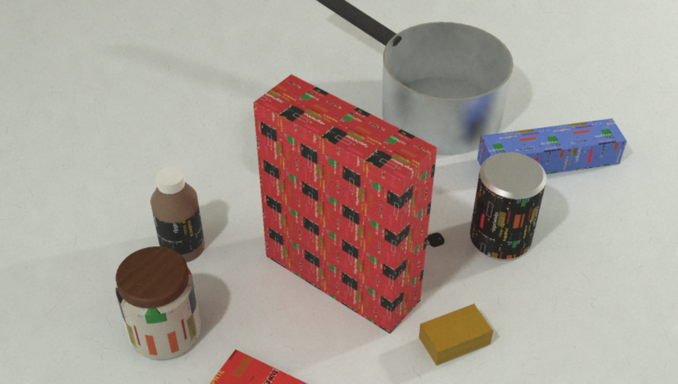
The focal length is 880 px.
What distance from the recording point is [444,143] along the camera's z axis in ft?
3.77

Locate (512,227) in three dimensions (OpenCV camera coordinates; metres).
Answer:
(0.195, 0.040, 0.993)

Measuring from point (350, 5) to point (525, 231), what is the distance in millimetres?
418

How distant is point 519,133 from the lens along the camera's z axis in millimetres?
1133

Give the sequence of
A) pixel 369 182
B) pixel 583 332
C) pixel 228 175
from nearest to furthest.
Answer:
pixel 369 182 → pixel 583 332 → pixel 228 175

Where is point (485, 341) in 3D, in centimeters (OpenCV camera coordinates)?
(15.6, 15.9, 94.2)

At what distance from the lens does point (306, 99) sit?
0.88 m

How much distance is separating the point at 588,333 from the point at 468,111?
314 millimetres

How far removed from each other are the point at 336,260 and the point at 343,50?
47.6cm

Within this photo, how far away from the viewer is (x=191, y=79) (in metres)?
1.28

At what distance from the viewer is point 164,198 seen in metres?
0.97

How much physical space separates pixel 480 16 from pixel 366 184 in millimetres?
651

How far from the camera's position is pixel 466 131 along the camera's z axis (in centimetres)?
113.8

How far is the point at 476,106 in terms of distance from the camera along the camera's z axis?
1109 mm

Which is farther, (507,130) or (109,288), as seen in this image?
(507,130)

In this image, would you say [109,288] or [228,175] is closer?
[109,288]

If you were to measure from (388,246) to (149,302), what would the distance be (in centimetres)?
24.1

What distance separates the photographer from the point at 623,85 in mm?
1270

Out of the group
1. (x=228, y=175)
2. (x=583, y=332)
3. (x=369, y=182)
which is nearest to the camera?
(x=369, y=182)

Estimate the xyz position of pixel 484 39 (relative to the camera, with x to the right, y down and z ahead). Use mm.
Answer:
(199, -207, 1204)

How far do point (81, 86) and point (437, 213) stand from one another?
55.0 centimetres

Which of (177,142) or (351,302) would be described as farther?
(177,142)

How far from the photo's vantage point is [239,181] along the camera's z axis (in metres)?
1.13
